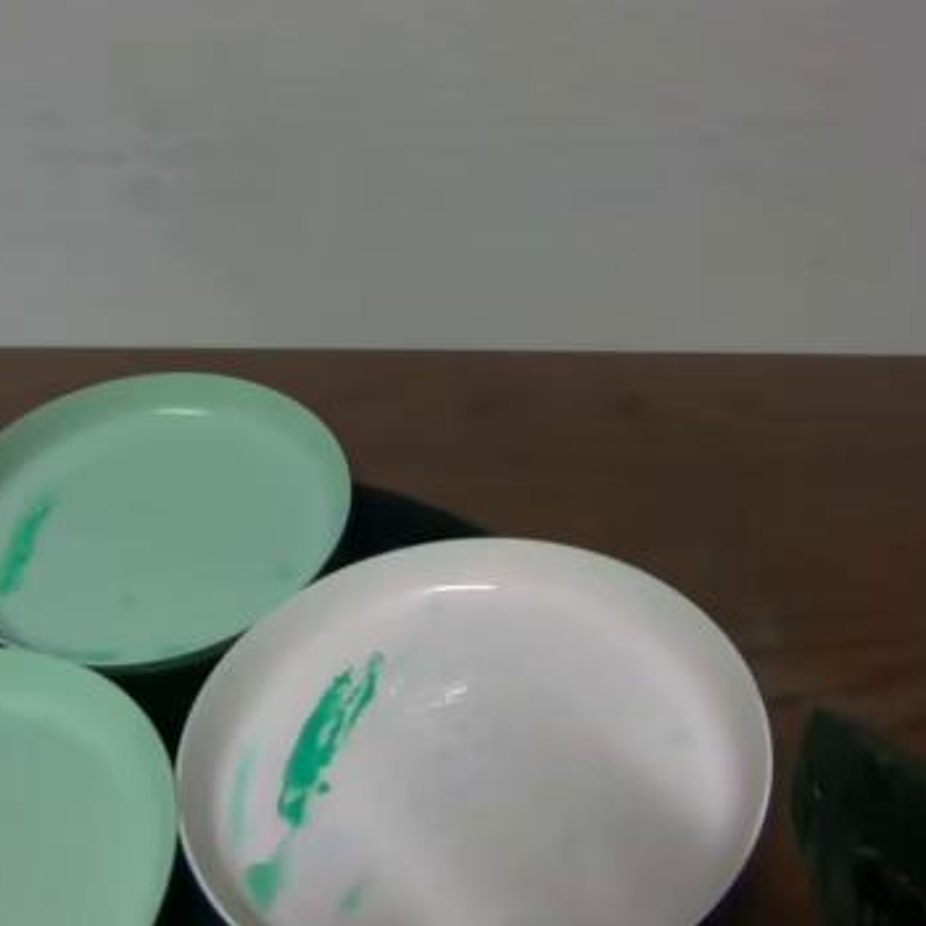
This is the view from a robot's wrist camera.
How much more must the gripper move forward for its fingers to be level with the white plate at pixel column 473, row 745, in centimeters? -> About 15.4 cm.
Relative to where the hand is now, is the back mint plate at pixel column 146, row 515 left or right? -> left
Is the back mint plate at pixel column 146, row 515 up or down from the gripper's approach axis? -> The gripper should go down.
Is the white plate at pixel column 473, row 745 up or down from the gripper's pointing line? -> It's down in the gripper's frame.
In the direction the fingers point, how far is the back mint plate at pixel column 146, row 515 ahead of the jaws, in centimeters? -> Looks like 28.7 cm.
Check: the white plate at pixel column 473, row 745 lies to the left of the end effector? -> no
